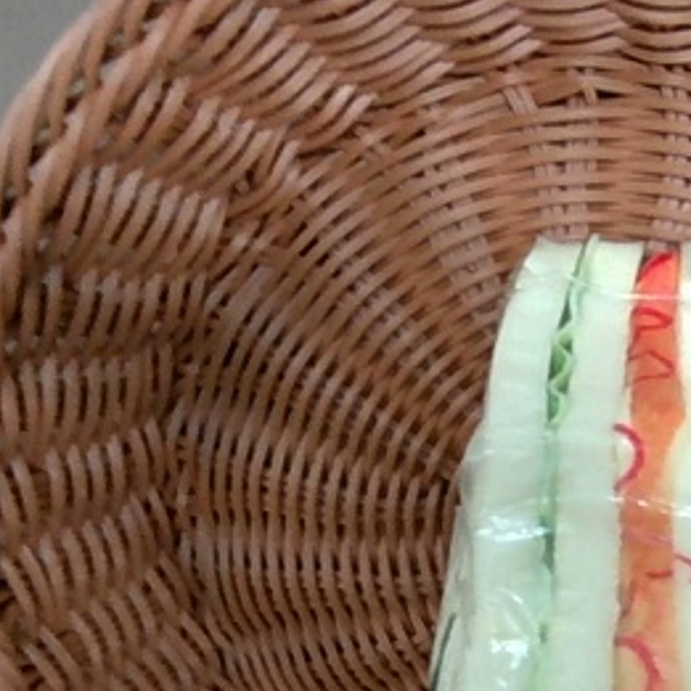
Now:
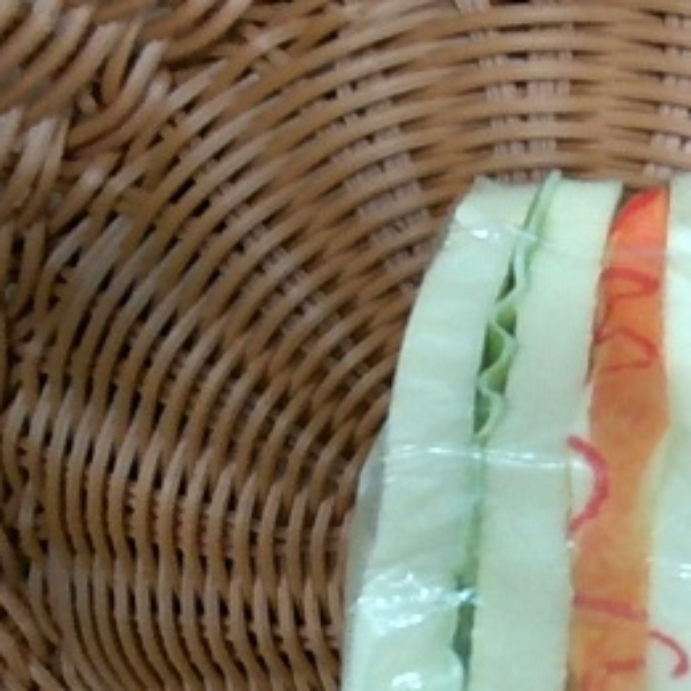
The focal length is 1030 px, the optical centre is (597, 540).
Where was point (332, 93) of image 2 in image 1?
[421, 174]
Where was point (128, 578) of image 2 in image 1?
[261, 543]
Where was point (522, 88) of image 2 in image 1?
[561, 167]
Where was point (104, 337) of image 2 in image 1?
[248, 358]
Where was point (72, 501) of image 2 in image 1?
[220, 484]
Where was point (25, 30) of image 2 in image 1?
[211, 139]
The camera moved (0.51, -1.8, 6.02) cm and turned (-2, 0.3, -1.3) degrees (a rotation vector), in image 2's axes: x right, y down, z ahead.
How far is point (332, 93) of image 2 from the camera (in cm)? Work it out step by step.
Same point in image 1: (421, 174)
Lens distortion: small
With the camera's turn undone = (421, 174) rotated by (2, -0.3, 1.3) degrees = (422, 129)
Shift in x = 422 - 332 = 90 px
Pixels from centre = 422 - 597 = -175 px
Depth = (focal length * move right - pixels from centre * move ahead) / shift = (1030 * 0.51 - (-175) * 6.02) / 90 = (525.3 - (-1053.5)) / 90 = 1578.8 / 90 = 17.5 cm
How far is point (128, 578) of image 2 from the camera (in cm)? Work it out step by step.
Same point in image 1: (261, 543)
Lens distortion: small
With the camera's turn undone = (261, 543) rotated by (2, -0.3, 1.3) degrees = (255, 499)
Shift in x = 255 - 128 = 127 px
Pixels from centre = 255 - 597 = -342 px
Depth = (focal length * move right - pixels from centre * move ahead) / shift = (1030 * 0.51 - (-342) * 6.02) / 127 = (525.3 - (-2058.84)) / 127 = 2584.14 / 127 = 20.3 cm
